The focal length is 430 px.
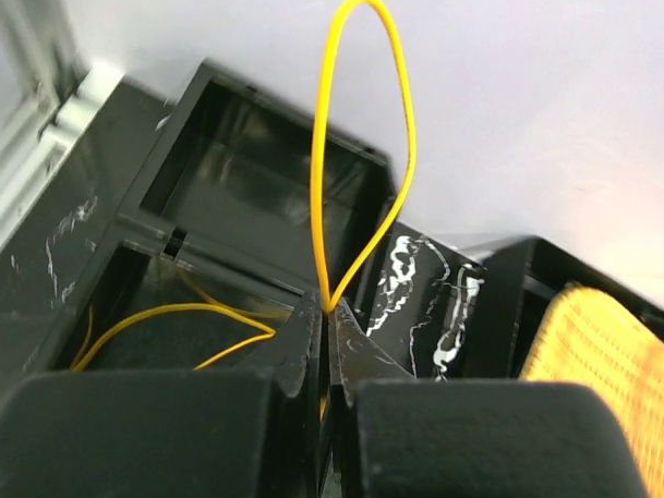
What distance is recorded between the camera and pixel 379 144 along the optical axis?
30.5 cm

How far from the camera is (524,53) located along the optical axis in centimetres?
20.8

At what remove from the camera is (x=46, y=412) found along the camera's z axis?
0.104 feet

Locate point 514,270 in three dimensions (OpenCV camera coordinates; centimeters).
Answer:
(14.8, 1.8, 34.3)

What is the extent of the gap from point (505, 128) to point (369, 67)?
0.09m

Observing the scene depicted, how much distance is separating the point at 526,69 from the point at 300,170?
17.9cm

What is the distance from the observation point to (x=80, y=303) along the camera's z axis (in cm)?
20.9

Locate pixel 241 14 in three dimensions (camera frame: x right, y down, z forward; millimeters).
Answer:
(-52, -134, 243)

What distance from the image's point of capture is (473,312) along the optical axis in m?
0.39

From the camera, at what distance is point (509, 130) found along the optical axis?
0.25 metres

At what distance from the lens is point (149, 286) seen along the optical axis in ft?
0.97

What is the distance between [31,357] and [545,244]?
377 mm

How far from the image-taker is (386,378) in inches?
3.10

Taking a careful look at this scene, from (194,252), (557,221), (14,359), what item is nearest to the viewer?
(194,252)

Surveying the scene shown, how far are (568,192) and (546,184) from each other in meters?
0.02

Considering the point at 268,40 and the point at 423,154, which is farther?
the point at 423,154

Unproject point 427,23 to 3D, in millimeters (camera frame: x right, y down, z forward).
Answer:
(48, -112, 210)

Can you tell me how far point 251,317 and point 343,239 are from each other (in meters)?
0.10

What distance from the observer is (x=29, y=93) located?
0.32 meters

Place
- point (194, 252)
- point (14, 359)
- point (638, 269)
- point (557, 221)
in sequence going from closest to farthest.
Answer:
point (194, 252) → point (14, 359) → point (557, 221) → point (638, 269)

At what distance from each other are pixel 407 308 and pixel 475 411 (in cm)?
33.6

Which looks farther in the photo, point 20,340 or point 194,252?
point 20,340
